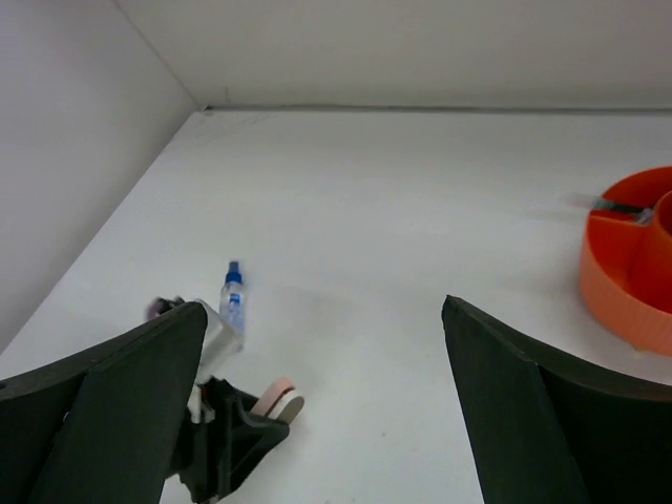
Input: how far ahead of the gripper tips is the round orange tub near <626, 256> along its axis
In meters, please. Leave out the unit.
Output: 0.143
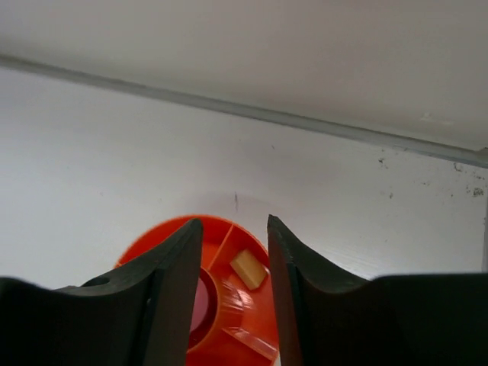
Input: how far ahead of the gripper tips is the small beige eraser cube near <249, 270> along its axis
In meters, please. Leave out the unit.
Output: 0.027
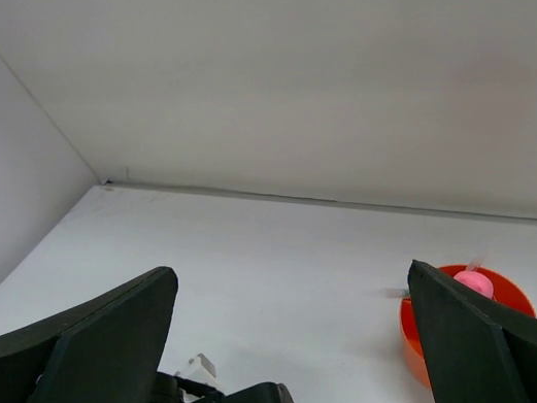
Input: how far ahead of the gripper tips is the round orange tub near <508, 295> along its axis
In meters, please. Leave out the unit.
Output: 0.156
